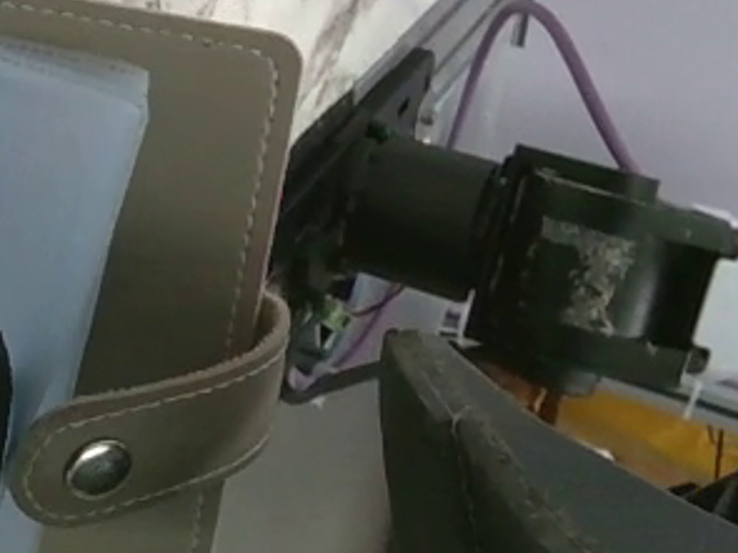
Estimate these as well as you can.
foreground pick, point [389, 294] vs point [6, 76] = Point [6, 76]
point [389, 294] → point [726, 193] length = 10.9 in
measured depth of point [576, 334] = 16.4 in
which nearer point [524, 136] vs point [421, 168] = Point [421, 168]
point [594, 78] camera depth = 29.2 in
